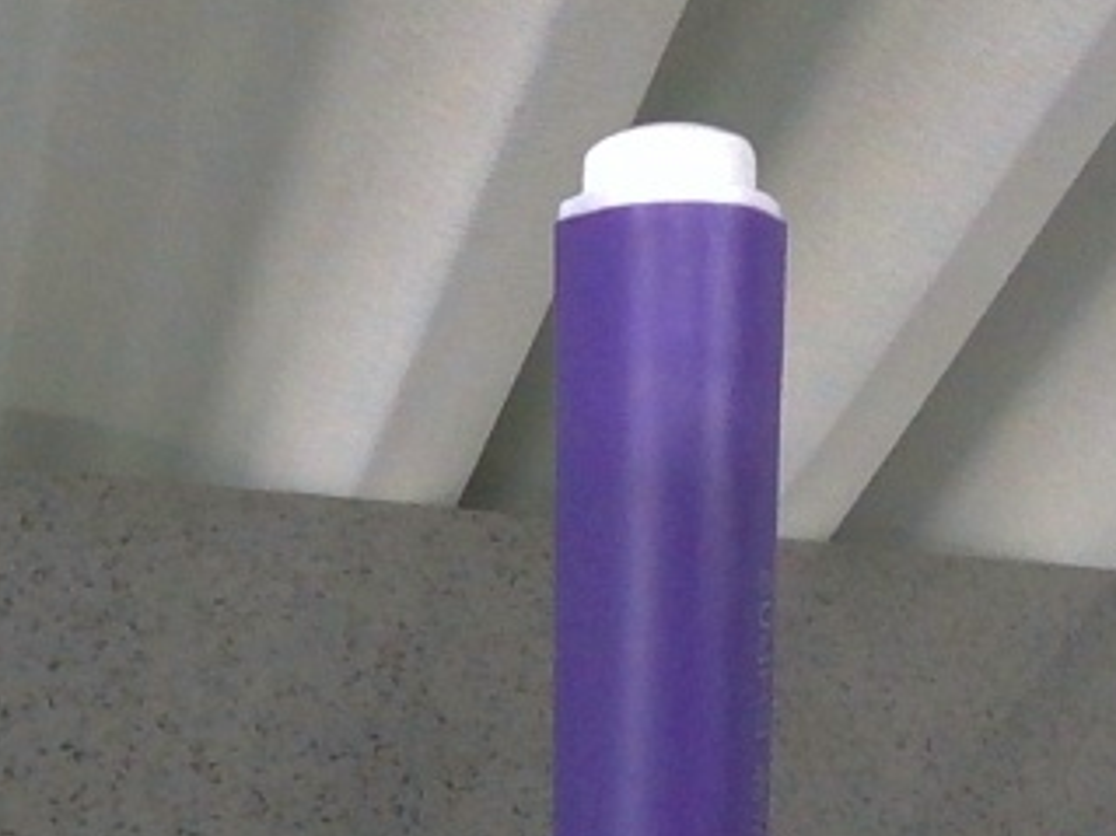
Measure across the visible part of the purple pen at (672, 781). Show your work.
Actual span ≈ 1.4 cm
Edges: (554, 781), (767, 782)
Apparent span = √((767 − 554)² + (782 − 781)²) = 213 px
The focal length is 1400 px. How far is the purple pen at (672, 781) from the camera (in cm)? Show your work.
Depth = focal length × actual span / apparent span = 1400 × 1.4 / 213 = 9.2 cm
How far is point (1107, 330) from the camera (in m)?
0.521
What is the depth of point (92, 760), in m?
0.319
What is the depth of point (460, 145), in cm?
35.2
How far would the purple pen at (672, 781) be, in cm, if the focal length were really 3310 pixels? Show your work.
Depth = focal length × actual span / apparent span = 3310 × 1.4 / 213 = 21.8 cm
